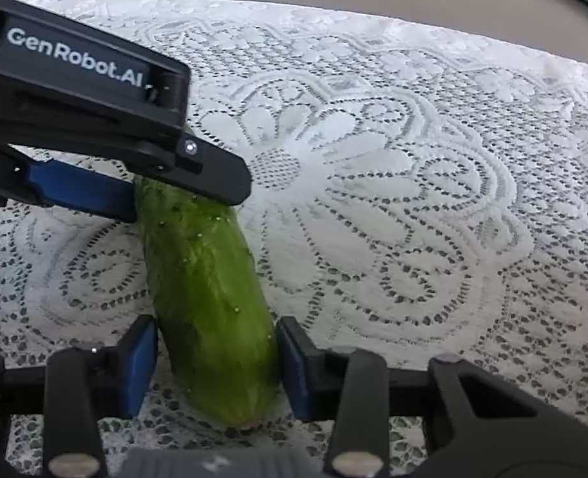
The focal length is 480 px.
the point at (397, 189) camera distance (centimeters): 24
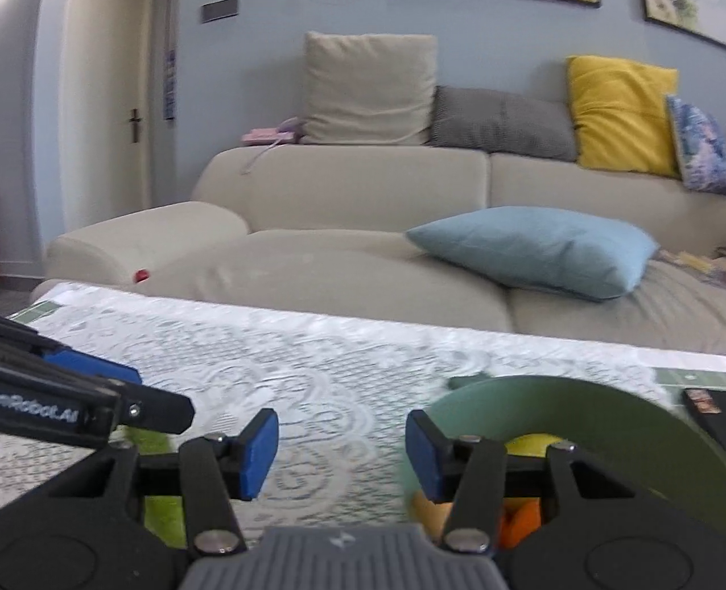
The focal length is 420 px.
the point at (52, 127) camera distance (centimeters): 182
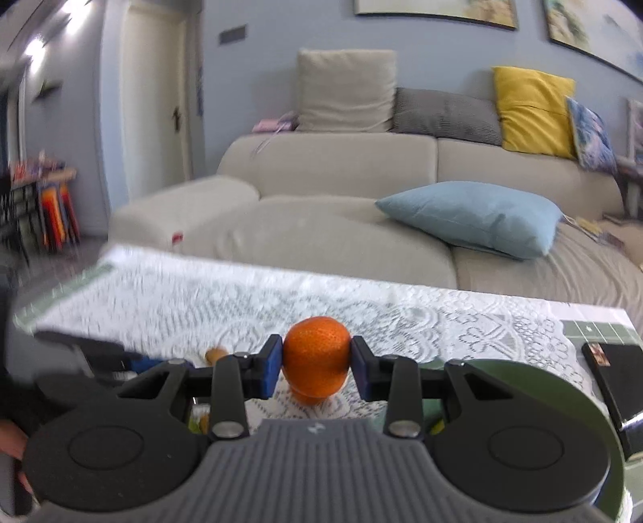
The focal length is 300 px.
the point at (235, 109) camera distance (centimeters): 141
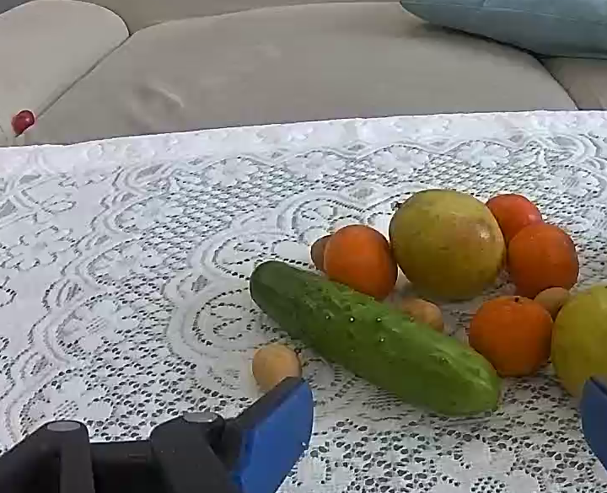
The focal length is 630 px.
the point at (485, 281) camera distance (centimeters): 35
